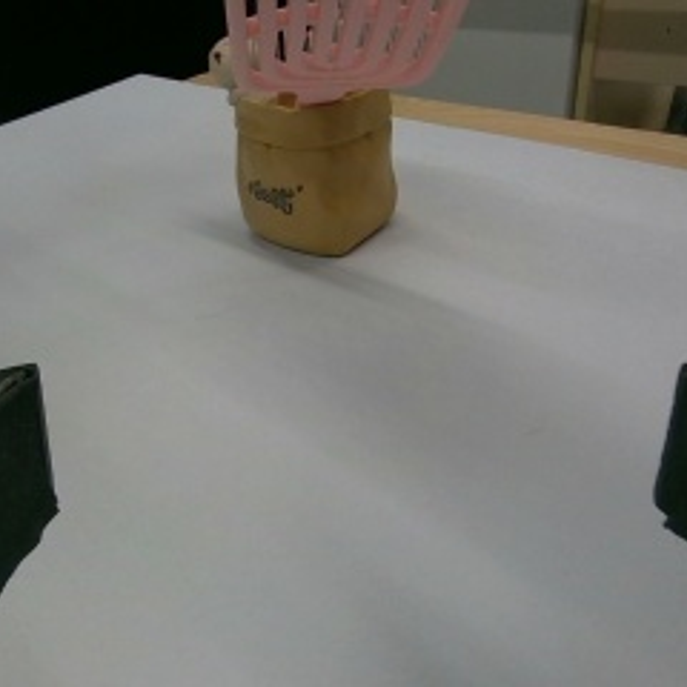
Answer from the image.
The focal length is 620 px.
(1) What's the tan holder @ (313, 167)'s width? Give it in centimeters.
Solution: Approximately 7.7 cm
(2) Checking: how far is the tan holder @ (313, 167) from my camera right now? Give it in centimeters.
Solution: Approximately 28.7 cm
